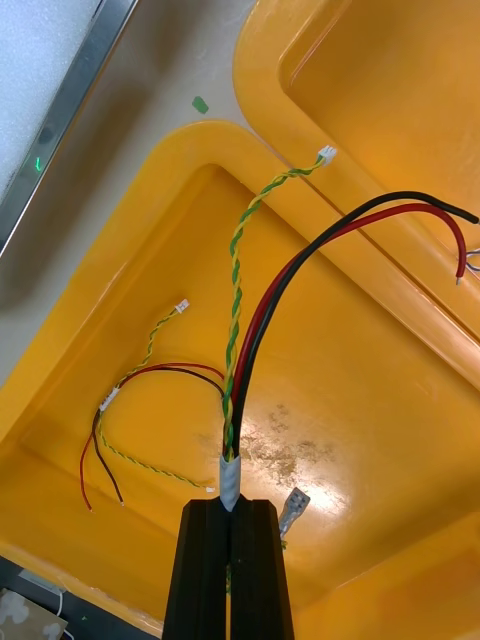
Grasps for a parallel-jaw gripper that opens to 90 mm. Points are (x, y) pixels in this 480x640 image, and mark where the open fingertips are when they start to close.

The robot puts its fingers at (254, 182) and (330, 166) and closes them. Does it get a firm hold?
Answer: No

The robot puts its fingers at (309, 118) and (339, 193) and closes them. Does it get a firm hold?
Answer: No

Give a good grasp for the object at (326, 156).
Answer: [[275, 137], [307, 209]]

